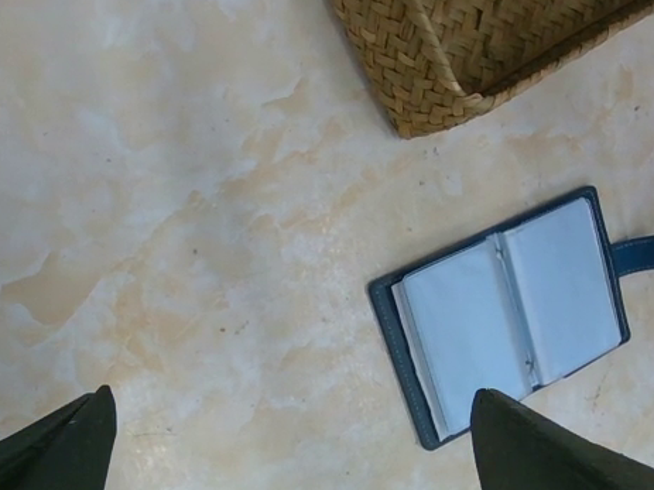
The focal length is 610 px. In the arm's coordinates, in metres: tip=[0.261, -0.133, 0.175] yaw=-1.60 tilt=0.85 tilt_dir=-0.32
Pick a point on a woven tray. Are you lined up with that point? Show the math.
Woven tray: pixel (420, 28)
Going straight down, the gripper lands at: (189, 345)
Error right in the image: about 0.087 m
Error up in the image: about 0.139 m
Image right, in the arm's axes = (cos(yaw), sin(yaw)) = (cos(-1.60), sin(-1.60)) = (-0.029, -1.000)
Image up, in the arm's axes = (-sin(yaw), cos(yaw)) = (1.000, -0.029)
Move = error right * image right + error up * image up = 0.087 * (-0.029, -1.000) + 0.139 * (1.000, -0.029) = (0.136, -0.091) m
Goal = tip + move = (0.261, -0.133) + (0.136, -0.091) = (0.397, -0.224) m
Distance to move = sqrt(0.136^2 + (-0.091)^2) = 0.164 m
Lined up (within 0.02 m)? 0.164 >= 0.02, so no
